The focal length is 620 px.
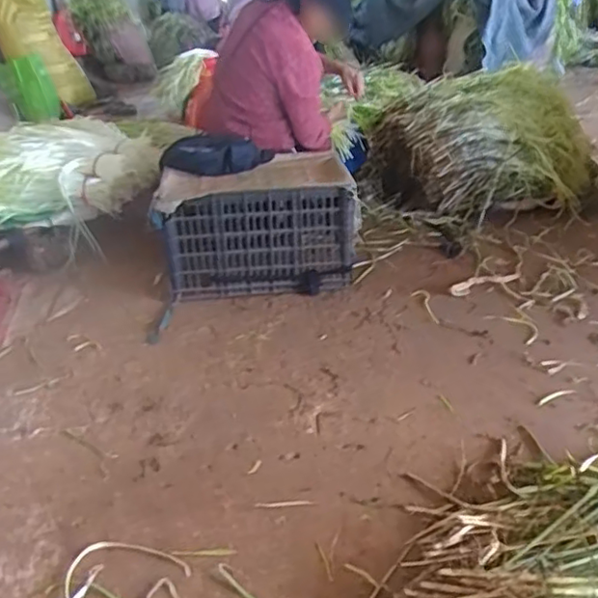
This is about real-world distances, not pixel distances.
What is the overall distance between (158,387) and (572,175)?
168.4cm

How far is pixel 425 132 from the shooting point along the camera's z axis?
2068 mm

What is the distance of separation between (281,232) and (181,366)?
46.5cm

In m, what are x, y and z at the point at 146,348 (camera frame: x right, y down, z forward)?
(-0.371, 0.120, 1.493)

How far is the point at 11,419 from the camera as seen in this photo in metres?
1.27

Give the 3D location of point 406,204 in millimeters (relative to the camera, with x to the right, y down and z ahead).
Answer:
(379, -332, 2172)

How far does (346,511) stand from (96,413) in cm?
56.5

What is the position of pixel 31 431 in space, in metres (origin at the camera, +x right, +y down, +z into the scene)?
(-0.539, 0.267, 1.239)

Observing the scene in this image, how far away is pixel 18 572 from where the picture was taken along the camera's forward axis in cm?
94.8

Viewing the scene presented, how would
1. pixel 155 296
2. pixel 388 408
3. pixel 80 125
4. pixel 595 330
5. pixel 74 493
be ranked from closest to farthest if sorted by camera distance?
pixel 74 493 → pixel 388 408 → pixel 595 330 → pixel 155 296 → pixel 80 125

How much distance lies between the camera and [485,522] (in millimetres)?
889

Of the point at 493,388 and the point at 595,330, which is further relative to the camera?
the point at 595,330

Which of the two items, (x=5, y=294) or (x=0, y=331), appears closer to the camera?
(x=0, y=331)

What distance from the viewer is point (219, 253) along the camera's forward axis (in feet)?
5.47

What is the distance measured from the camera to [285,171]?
69.59 inches

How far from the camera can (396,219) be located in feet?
7.03

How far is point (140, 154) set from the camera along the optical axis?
6.761 ft

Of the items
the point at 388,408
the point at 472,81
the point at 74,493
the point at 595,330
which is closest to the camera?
the point at 74,493

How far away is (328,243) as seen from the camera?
5.689 feet

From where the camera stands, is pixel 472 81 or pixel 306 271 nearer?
pixel 306 271

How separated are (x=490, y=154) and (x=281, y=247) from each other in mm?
860

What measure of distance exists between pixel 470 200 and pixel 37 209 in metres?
1.40

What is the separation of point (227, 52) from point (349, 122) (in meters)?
0.48
